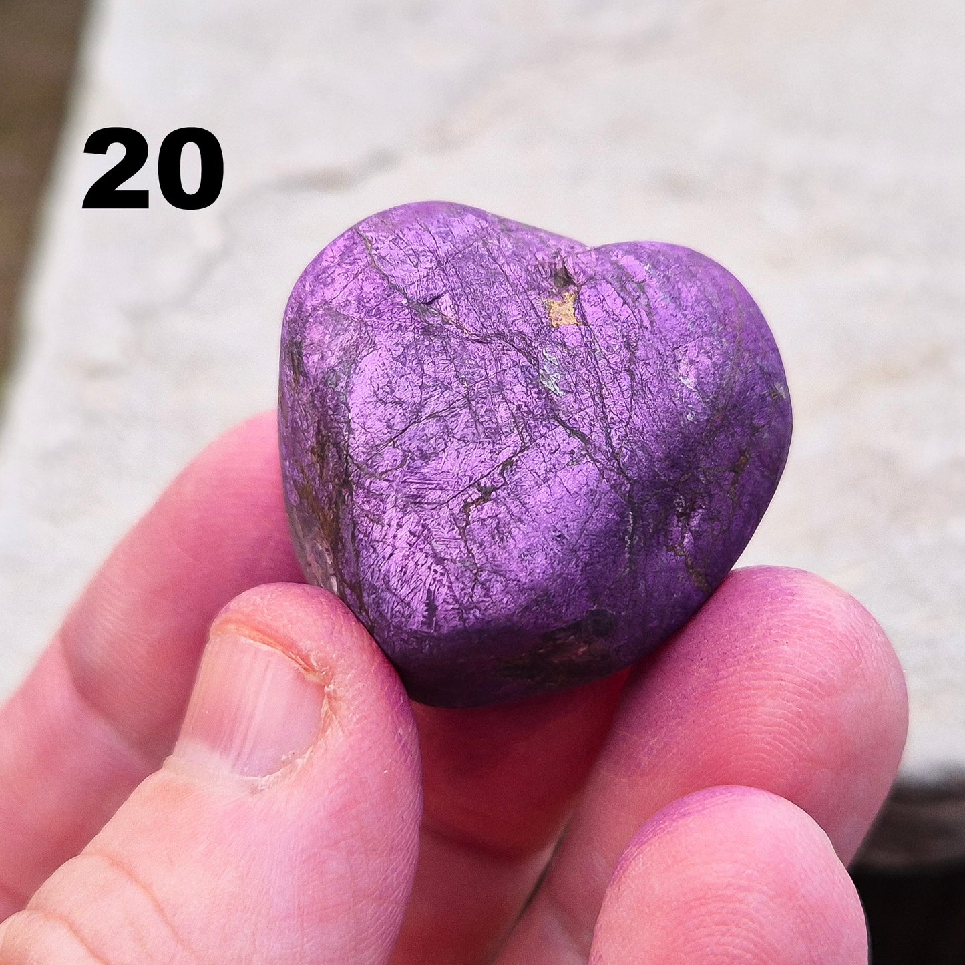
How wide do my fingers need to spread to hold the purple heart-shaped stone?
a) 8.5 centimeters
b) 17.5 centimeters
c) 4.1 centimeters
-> c
